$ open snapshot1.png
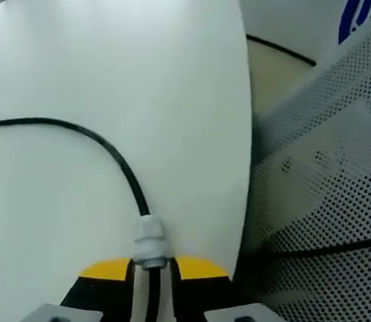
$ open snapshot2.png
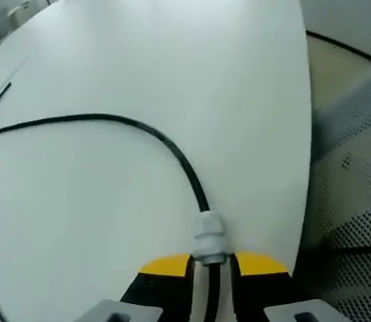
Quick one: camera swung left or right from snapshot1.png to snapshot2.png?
left

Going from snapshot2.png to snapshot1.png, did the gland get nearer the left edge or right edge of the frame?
left edge

